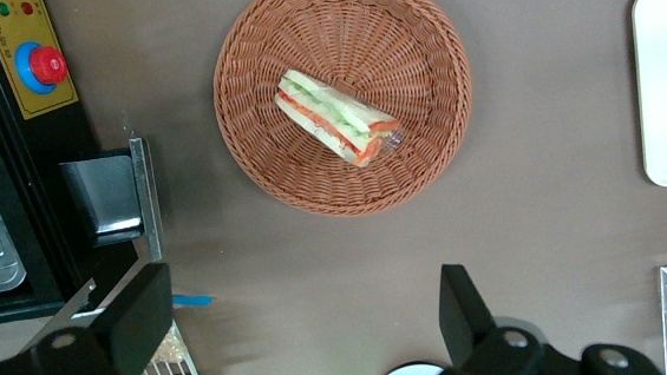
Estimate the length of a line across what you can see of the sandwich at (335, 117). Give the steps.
Actual size ≈ 6.1 cm
Endpoints: (323, 144), (347, 95)
Size in the image = sqrt((347 - 323)^2 + (144 - 95)^2) = 55 px
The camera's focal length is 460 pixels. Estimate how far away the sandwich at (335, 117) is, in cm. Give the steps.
Depth = focal length * actual size / size in the image = 460 * 6.1 / 55 = 51.0 cm
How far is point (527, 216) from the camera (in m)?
0.62
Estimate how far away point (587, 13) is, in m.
0.54
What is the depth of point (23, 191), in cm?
44.5
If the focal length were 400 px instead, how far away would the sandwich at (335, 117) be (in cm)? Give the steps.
Depth = focal length * actual size / size in the image = 400 * 6.1 / 55 = 44.4 cm
